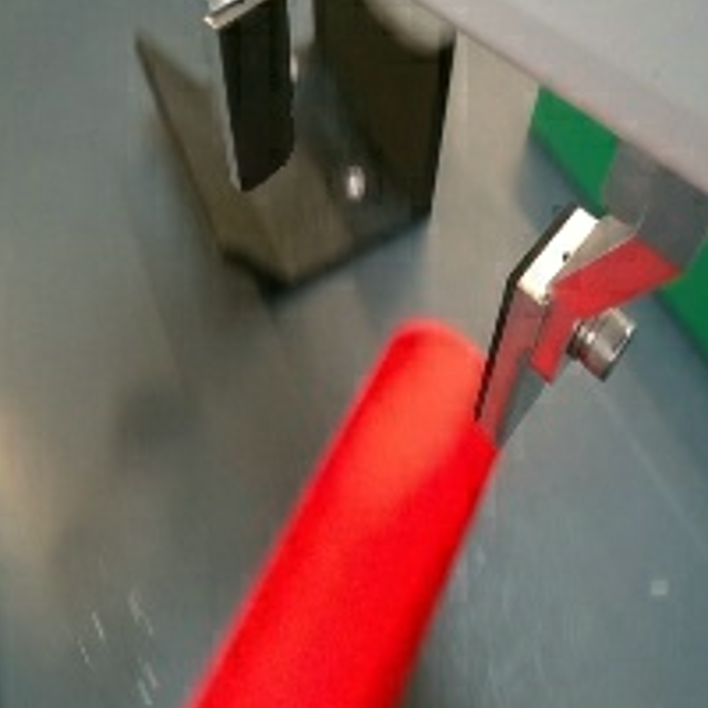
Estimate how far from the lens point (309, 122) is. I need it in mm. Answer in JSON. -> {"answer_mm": 295}
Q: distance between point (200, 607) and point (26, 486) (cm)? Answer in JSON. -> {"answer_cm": 8.1}
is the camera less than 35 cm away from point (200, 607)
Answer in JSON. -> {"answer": true}
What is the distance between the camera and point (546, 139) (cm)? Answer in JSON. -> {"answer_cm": 29.7}
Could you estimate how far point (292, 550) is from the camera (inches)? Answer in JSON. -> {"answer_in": 6.2}
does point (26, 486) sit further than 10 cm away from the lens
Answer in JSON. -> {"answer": true}
